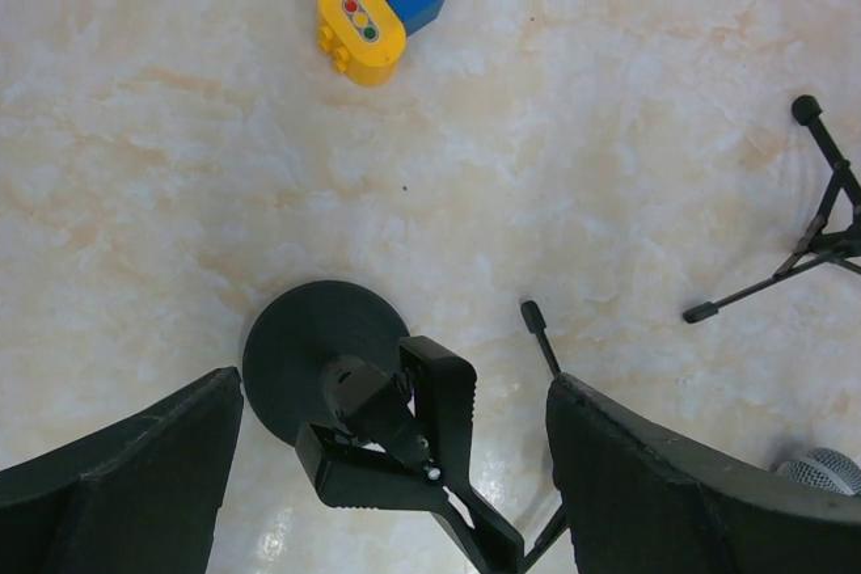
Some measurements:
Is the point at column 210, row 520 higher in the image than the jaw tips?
nope
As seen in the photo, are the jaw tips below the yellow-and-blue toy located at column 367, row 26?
yep
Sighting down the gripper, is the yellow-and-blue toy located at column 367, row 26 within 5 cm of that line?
yep
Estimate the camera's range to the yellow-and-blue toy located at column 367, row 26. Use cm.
34.6
